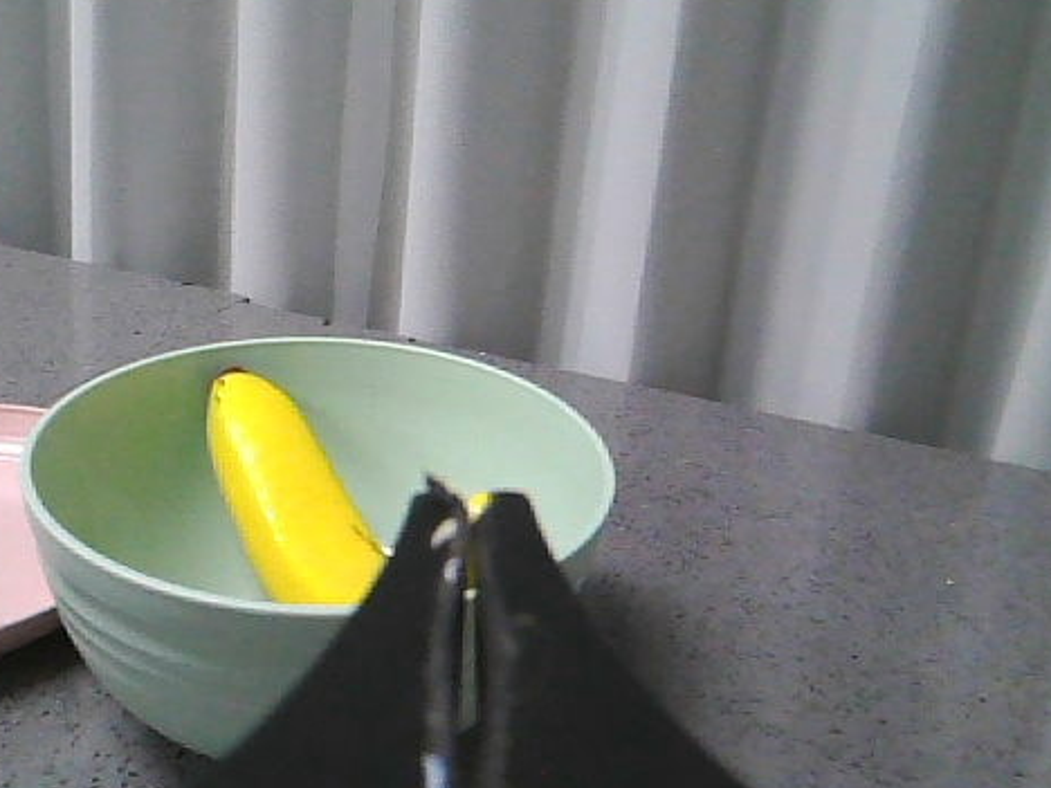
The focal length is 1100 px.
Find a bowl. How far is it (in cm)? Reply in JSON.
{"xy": [167, 614], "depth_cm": 29.7}
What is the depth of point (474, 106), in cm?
71.2
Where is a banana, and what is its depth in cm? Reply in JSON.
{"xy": [313, 546], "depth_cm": 37.3}
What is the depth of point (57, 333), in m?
0.706
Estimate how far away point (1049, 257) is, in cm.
62.3
